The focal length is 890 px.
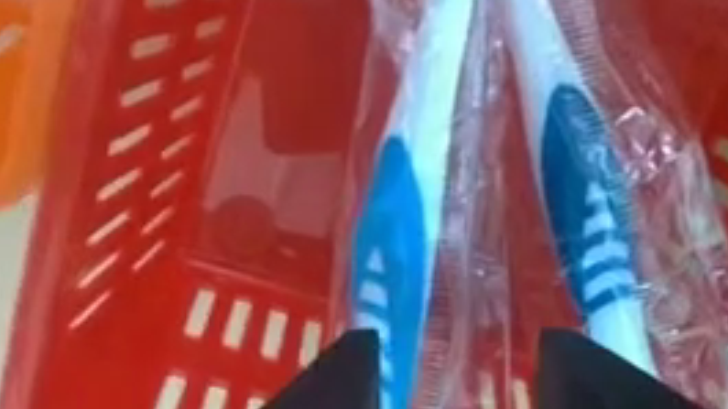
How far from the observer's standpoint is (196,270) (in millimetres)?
169

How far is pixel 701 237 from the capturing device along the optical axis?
0.13m

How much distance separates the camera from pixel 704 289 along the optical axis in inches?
5.01

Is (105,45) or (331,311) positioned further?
(331,311)

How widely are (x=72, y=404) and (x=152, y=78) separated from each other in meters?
0.05

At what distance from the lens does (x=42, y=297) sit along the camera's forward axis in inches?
4.49

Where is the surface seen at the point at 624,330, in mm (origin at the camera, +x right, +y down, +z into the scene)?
(37, 18, 125)

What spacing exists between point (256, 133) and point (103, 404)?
0.184 feet

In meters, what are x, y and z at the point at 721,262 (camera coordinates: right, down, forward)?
(0.052, 0.008, 0.128)

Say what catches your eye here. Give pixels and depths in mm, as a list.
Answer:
- red basket (193, 234): 169 mm

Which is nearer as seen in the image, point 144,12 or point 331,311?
point 144,12

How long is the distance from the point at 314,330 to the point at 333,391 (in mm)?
84

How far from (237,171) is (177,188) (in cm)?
1.2

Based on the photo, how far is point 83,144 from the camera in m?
0.11

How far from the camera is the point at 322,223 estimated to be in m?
0.17

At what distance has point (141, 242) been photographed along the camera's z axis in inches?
5.92

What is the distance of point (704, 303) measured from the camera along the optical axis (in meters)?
0.13

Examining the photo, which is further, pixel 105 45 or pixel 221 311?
pixel 221 311
